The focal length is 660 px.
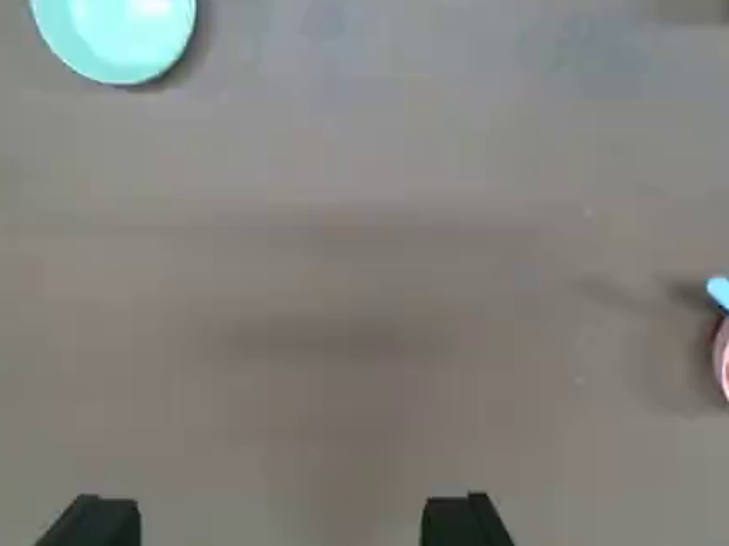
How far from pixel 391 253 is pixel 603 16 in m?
0.254

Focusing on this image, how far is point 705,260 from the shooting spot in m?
0.601

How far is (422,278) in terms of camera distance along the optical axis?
59.1 centimetres

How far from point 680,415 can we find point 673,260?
15.7 centimetres

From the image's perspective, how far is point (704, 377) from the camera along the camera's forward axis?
632 mm

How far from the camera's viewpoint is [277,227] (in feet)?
1.875

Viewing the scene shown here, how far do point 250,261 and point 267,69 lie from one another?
0.532 ft

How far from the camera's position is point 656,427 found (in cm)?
64.4

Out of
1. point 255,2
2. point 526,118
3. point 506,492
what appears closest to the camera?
point 255,2

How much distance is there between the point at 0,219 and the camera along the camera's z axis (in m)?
0.556

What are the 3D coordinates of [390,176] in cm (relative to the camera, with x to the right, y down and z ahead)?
(2.1, -8.1, 56.5)

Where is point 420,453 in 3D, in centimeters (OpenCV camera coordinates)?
(5.4, 17.5, 63.8)

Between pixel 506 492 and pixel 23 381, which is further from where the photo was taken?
pixel 506 492

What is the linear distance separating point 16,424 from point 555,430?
0.518 metres

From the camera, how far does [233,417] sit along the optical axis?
61.8cm

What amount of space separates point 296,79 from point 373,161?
91 millimetres

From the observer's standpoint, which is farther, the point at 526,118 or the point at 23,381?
the point at 23,381

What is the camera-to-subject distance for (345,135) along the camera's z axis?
554mm

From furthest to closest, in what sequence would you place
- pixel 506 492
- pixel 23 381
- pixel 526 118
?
pixel 506 492 → pixel 23 381 → pixel 526 118

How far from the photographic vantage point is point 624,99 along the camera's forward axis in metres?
0.559

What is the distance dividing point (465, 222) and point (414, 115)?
0.102m

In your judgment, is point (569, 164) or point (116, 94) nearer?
point (116, 94)

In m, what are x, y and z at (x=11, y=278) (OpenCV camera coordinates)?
(-0.315, 0.005, 0.570)
